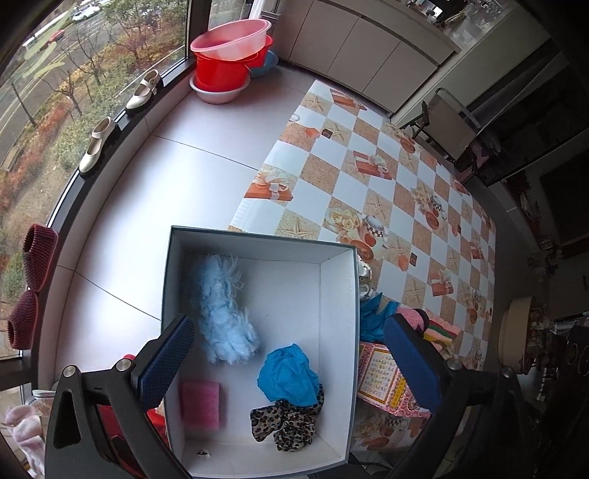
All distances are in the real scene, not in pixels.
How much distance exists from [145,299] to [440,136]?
1.739 m

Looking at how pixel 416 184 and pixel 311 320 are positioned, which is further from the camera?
pixel 416 184

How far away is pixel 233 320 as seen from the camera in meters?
0.242

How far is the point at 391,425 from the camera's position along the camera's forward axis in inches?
11.95

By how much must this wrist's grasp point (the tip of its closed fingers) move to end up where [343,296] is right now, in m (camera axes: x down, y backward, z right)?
(0.020, -0.135, 0.067)

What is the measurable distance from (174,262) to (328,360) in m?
0.227

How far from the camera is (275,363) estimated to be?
247 mm

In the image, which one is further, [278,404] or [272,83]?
[272,83]

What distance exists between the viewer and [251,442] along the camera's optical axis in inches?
9.24

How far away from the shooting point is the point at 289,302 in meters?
0.311

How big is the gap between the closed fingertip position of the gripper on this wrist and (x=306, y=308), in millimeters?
193

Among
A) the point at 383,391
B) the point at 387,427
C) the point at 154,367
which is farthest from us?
the point at 387,427

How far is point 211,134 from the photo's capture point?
3.108 ft

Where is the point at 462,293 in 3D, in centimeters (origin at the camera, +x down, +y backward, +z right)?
(10.7, -44.1, 44.0)

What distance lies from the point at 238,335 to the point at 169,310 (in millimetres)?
82

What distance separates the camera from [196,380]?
24.4 cm

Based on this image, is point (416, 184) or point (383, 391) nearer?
point (383, 391)

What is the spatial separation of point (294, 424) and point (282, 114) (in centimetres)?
131.6

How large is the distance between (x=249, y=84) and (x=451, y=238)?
4.387 feet

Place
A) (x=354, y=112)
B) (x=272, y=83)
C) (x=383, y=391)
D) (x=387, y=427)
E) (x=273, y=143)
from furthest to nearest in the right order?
(x=272, y=83)
(x=273, y=143)
(x=354, y=112)
(x=387, y=427)
(x=383, y=391)

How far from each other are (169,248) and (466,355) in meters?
0.676

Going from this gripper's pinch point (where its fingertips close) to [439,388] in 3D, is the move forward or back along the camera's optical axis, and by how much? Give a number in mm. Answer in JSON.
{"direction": "back", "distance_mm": 77}

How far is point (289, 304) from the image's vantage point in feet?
1.016

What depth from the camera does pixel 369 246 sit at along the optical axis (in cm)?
37.8

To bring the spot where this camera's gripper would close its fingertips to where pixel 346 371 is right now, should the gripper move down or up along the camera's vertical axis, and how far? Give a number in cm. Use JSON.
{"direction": "down", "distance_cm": 10.6}

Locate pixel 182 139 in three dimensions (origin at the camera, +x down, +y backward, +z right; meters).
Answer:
(-0.534, -0.899, -0.506)

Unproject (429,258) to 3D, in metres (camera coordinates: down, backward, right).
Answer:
(0.015, -0.422, 0.303)
